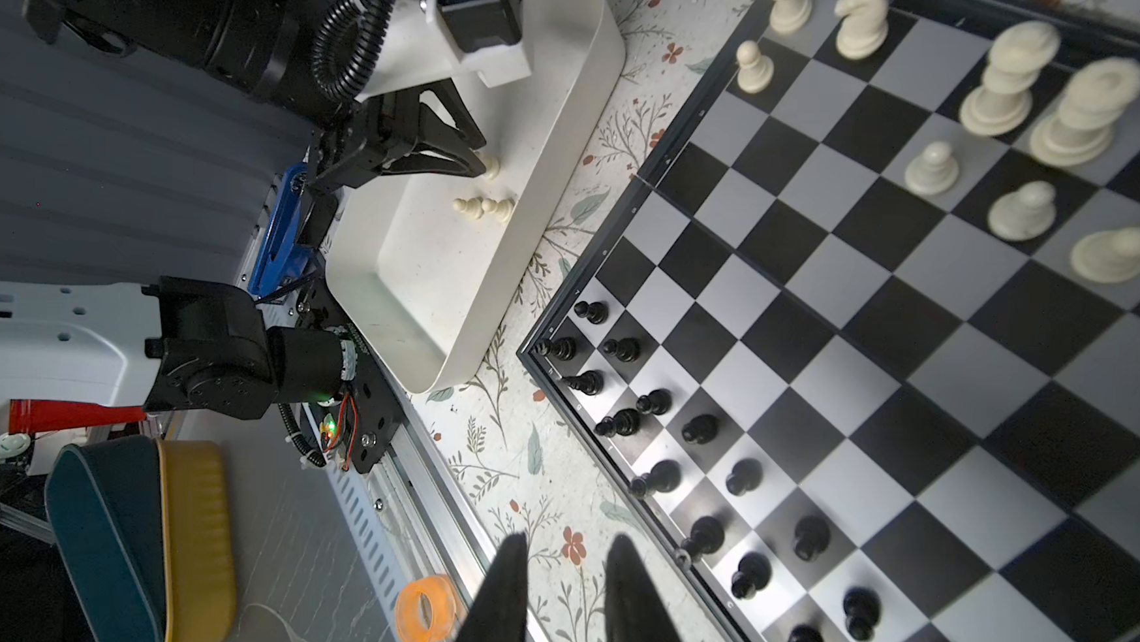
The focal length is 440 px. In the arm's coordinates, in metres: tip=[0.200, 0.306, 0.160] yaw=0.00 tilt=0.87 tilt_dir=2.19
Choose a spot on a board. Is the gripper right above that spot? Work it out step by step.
Board: pixel (878, 362)
Where the gripper would land: (726, 477)
Offset right in the picture ≈ 0.063 m
Offset up in the picture ≈ 0.045 m
Picture right, in the arm's axes = (cos(yaw), sin(yaw)) = (cos(0.00), sin(0.00)) = (1.000, 0.000)
Picture up, in the arm's axes = (-sin(yaw), cos(yaw)) = (0.000, 1.000)
Move = offset right * picture right + offset up * picture up = 0.063 * (1.000, 0.000) + 0.045 * (0.000, 1.000) = (0.063, 0.045) m
New position = tip + move = (0.200, 0.306) + (0.063, 0.045) = (0.263, 0.351) m
Length of the move = sqrt(0.063^2 + 0.045^2) = 0.077 m
Lined up (within 0.02 m)? 0.077 >= 0.02, so no
